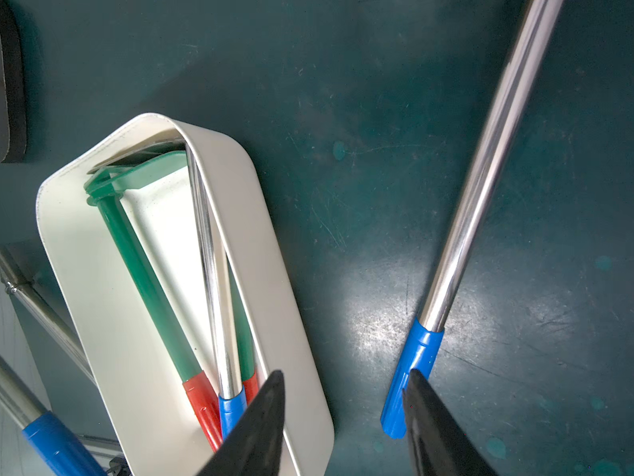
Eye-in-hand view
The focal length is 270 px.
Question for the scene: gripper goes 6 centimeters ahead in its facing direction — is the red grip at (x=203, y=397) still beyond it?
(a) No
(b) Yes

b

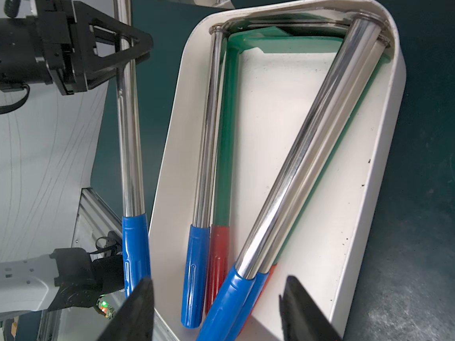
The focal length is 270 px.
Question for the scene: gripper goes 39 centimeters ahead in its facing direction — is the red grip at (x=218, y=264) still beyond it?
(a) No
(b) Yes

a

